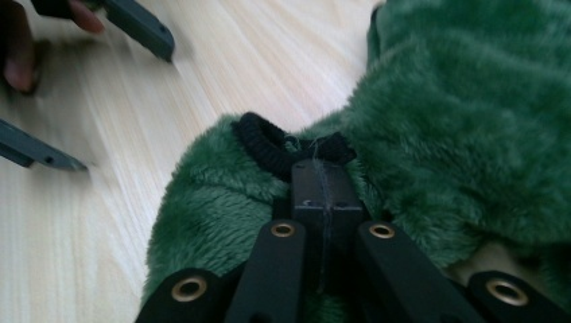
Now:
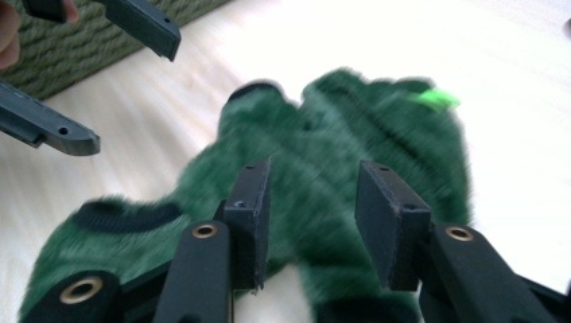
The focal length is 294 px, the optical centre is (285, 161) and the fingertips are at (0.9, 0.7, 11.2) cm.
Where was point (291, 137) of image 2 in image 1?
[529, 45]
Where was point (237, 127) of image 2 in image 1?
[423, 32]
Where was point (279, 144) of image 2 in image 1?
[510, 54]
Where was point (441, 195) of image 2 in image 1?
out of view
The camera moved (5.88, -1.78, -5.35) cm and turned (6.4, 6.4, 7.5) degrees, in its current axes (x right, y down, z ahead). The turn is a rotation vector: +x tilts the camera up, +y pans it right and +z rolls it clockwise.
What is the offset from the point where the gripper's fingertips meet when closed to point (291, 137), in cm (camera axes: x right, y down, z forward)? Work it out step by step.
In image 1: (529, 45)
Lens distortion: small
Without the rotation = (529, 45) rotated by (-6.4, -6.4, -7.5) degrees = (457, 64)
Shift in x = 457 - 291 = 166 px
Pixels from centre = 457 - 285 = 172 px
Depth = (focal length × move right - pixels from centre × move ahead) / shift = (294 × 5.88 - 172 × (-5.35)) / 166 = (1728.72 - (-920.2)) / 166 = 2648.92 / 166 = 16.0 cm
Right of the camera = (x - centre x) × depth / focal length = (291 - 285) × 16.0 / 294 = 0.3 cm
Down from the camera = (y - centre y) × depth / focal length = (137 - 161) × 16.0 / 294 = -1.3 cm
Offset = (right, down, depth) - fingertips = (0.3, -1.3, 16.0) - (0.9, 0.7, 11.2) = (-0.6, -2.0, 4.8) cm
Between the fingers? no
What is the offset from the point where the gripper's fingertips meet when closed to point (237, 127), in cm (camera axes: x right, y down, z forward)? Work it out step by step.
In image 1: (423, 32)
Lens distortion: small
Without the rotation = (423, 32) rotated by (-6.4, -6.4, -7.5) degrees = (366, 60)
Shift in x = 366 - 237 = 129 px
Pixels from centre = 366 - 285 = 81 px
Depth = (focal length × move right - pixels from centre × move ahead) / shift = (294 × 5.88 - 81 × (-5.35)) / 129 = (1728.72 - (-433.35)) / 129 = 2162.07 / 129 = 16.8 cm
Right of the camera = (x - centre x) × depth / focal length = (237 - 285) × 16.8 / 294 = -2.7 cm
Down from the camera = (y - centre y) × depth / focal length = (127 - 161) × 16.8 / 294 = -1.9 cm
Offset = (right, down, depth) - fingertips = (-2.7, -1.9, 16.8) - (0.9, 0.7, 11.2) = (-3.6, -2.6, 5.6) cm
Between the fingers? no
